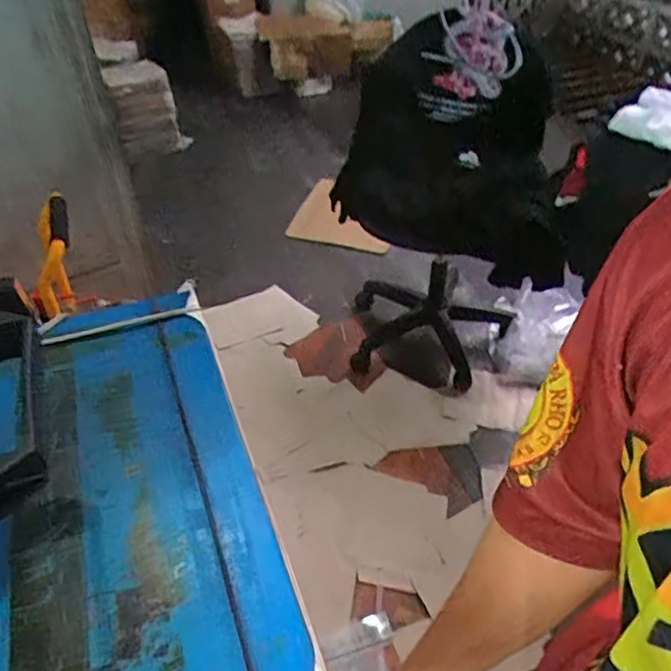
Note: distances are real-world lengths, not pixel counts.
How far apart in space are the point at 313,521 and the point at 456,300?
85.5 centimetres

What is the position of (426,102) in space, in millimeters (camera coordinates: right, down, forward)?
(245, -626, 1673)

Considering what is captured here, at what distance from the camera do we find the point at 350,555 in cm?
140.8

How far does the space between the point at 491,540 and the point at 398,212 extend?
124.1 centimetres

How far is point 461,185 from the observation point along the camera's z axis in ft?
5.627

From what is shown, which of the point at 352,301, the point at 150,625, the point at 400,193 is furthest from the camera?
the point at 352,301

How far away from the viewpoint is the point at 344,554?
4.629 feet

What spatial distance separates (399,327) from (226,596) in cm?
153.4

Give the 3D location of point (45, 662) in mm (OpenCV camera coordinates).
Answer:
(-154, 173, 328)

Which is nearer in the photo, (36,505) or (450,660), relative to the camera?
(36,505)

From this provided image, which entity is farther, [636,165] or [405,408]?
[405,408]

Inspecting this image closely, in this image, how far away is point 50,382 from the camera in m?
0.470

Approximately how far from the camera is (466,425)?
1731 millimetres

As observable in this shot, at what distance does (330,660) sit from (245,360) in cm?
87.5

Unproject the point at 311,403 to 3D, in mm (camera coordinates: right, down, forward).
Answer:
(-67, 190, 1731)

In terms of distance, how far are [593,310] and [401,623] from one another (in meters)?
1.135

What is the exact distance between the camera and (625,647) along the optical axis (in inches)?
11.09

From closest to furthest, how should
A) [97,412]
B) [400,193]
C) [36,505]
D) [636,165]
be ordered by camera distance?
[36,505]
[97,412]
[636,165]
[400,193]

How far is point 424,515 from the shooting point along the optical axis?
4.937 feet

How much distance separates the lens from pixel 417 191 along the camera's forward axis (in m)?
1.641

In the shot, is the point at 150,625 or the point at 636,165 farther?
the point at 636,165

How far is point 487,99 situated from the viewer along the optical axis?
169.0cm

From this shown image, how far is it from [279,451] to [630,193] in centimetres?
99.8
